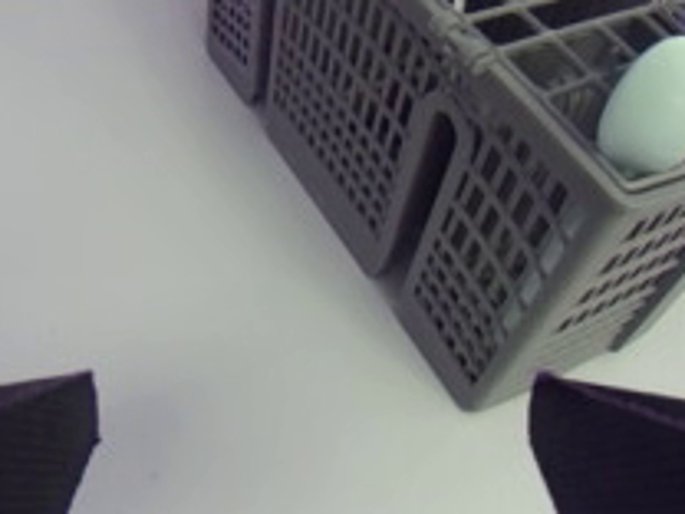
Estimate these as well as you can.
camera range to the spot at pixel (77, 143) (millimeters): 294
camera range to the spot at pixel (525, 44) (millimeters): 174
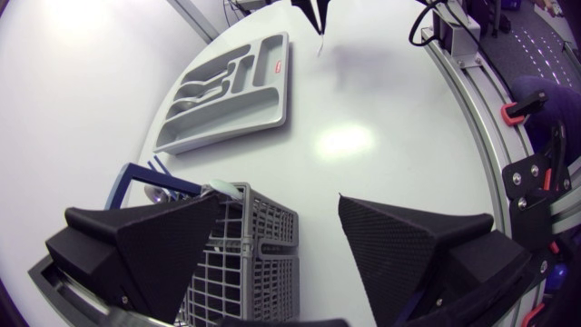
camera range to the organizer at (232, 100) (millimeters): 399
camera range to the spot at pixel (246, 217) (millimeters): 164
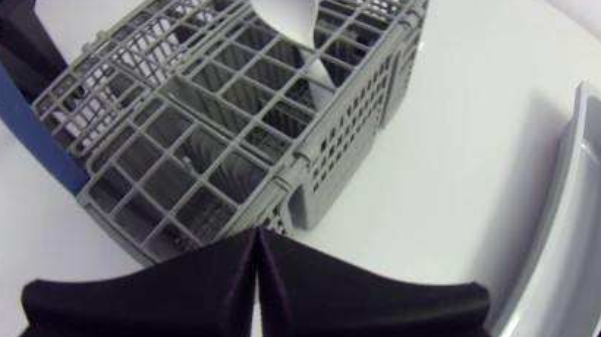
camera range to the white spoon at (295, 9) (millimeters): 160
camera range to the spot at pixel (415, 210) (millimeters): 237
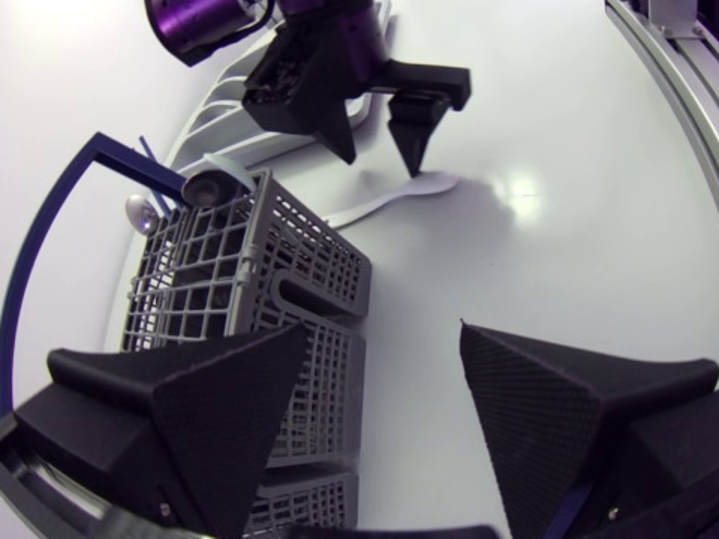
camera range to the basket at (247, 270) (millimeters): 149
camera range to the tray at (229, 128) (millimeters): 443
